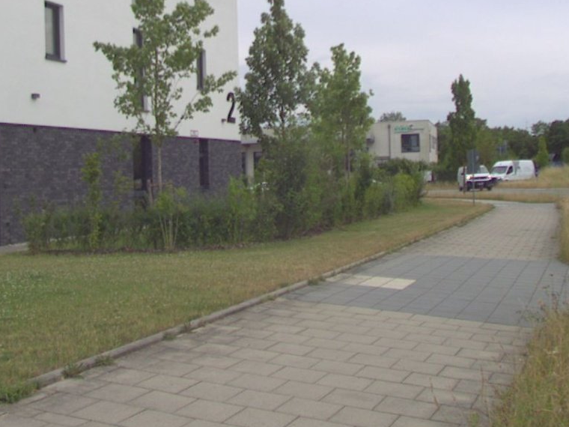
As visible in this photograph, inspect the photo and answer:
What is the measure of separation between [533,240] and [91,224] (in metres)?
10.0

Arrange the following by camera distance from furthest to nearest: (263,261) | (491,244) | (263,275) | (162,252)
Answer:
(491,244) → (162,252) → (263,261) → (263,275)

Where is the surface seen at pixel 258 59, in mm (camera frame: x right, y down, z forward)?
(-754, -4345, 21485)

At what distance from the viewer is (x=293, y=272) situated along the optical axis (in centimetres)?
1071

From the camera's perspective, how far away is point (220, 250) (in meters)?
13.9

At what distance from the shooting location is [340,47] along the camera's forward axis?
2866cm

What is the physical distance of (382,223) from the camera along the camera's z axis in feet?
76.7

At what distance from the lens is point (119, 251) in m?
14.3

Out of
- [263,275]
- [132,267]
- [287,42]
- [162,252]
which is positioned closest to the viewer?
[263,275]

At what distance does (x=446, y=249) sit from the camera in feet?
50.3

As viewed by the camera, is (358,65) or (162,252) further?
(358,65)

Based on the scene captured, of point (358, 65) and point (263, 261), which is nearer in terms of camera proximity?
point (263, 261)

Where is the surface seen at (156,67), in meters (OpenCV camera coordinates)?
(-2.56, -2.83, 14.63)

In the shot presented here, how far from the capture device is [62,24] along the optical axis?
768 inches

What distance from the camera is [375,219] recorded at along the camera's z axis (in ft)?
82.6

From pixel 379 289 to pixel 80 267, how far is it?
5.03 metres

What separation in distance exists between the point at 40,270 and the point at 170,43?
5703 millimetres

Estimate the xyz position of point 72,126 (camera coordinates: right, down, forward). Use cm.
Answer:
(-582, -232, 1991)

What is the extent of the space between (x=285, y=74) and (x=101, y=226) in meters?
9.01

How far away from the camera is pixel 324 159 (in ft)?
62.5

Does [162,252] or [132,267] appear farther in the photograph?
[162,252]

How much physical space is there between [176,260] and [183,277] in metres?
2.45

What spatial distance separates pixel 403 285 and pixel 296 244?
5.28 metres
